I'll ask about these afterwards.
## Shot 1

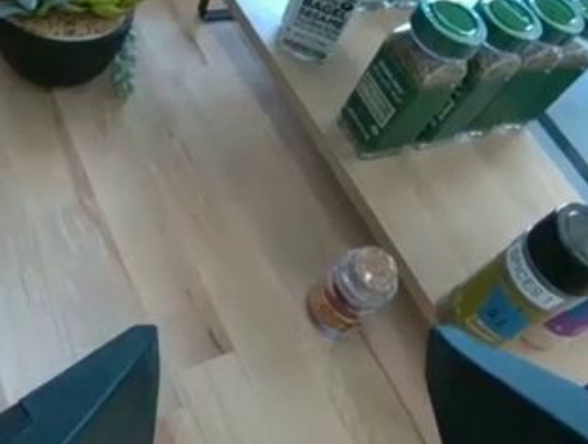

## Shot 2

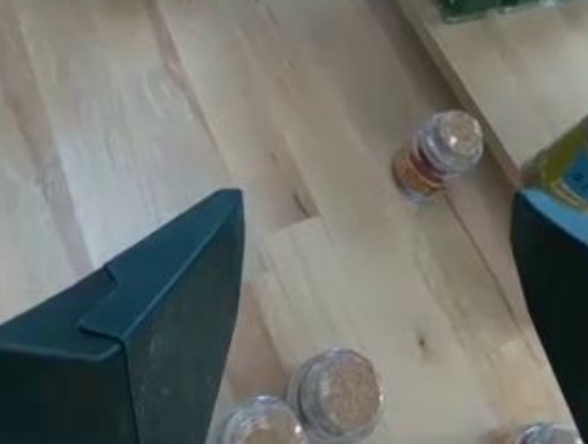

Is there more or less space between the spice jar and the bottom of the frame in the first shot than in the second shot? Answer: Less.
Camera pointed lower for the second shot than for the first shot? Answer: Yes.
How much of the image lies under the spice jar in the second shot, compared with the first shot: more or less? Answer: More.
